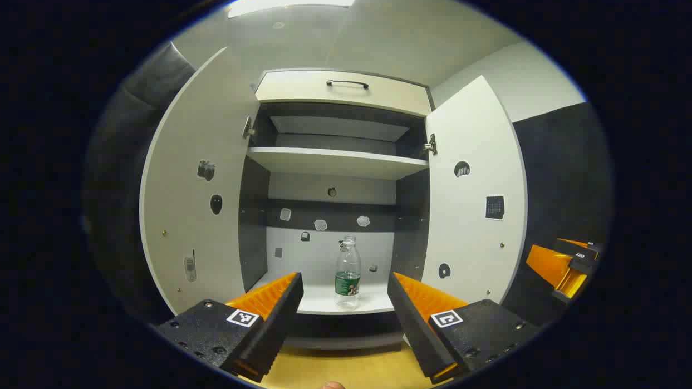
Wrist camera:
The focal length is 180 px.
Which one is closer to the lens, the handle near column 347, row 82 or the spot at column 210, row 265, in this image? spot at column 210, row 265
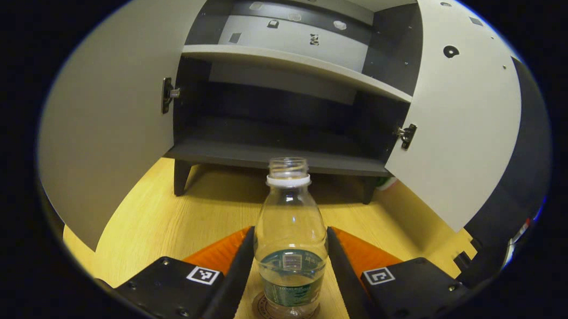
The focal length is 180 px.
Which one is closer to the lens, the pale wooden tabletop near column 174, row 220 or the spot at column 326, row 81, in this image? pale wooden tabletop near column 174, row 220
